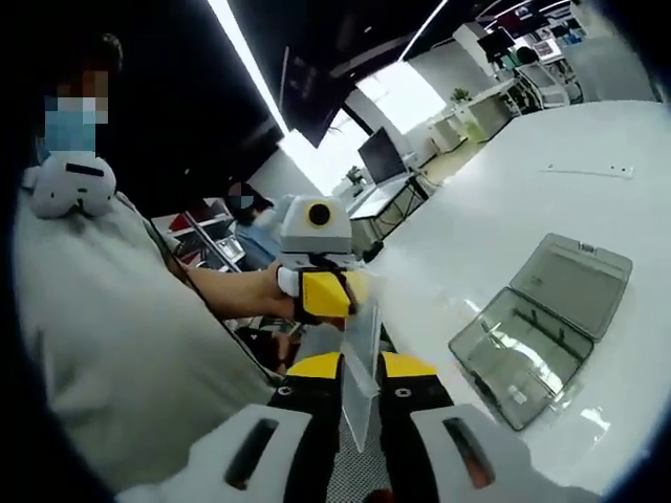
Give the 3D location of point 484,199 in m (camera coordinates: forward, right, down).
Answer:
(0.532, 0.370, -0.156)

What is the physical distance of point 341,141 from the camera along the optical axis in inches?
151.77

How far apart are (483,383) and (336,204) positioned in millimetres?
255

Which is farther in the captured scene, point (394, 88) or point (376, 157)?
point (394, 88)

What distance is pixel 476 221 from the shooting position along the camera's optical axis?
1.630ft

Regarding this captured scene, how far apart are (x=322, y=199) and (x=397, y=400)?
0.197 metres

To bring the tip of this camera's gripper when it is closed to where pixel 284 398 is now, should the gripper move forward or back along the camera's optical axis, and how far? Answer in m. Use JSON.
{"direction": "back", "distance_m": 0.065}

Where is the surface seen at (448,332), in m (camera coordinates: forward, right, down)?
(0.328, 0.157, 0.129)

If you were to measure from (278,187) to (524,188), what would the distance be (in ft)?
14.126

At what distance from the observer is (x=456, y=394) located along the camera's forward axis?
9.03 inches

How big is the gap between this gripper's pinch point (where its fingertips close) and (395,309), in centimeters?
37.0

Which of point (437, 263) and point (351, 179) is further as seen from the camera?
point (351, 179)

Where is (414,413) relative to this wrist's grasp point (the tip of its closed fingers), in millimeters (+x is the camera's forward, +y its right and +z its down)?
(-70, 9, -3)

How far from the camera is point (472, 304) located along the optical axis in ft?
1.093

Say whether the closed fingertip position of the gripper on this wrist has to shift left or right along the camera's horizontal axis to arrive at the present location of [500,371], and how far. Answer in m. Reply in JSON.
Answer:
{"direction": "right", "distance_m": 0.176}

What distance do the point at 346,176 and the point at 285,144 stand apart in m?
1.878

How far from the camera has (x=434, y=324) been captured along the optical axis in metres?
0.365

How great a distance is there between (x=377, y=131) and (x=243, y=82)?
260.7 cm

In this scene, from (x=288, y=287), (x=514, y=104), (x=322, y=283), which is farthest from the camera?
(x=514, y=104)

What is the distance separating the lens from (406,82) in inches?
147.81

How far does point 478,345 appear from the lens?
264mm

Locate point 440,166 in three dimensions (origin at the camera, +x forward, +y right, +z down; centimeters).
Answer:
(371.0, 164.5, -167.9)

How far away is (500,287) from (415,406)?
0.330 meters

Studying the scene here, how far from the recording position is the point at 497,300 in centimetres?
25.2

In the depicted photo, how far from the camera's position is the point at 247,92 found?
2.232 m

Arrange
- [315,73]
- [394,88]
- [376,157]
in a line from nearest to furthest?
1. [315,73]
2. [376,157]
3. [394,88]
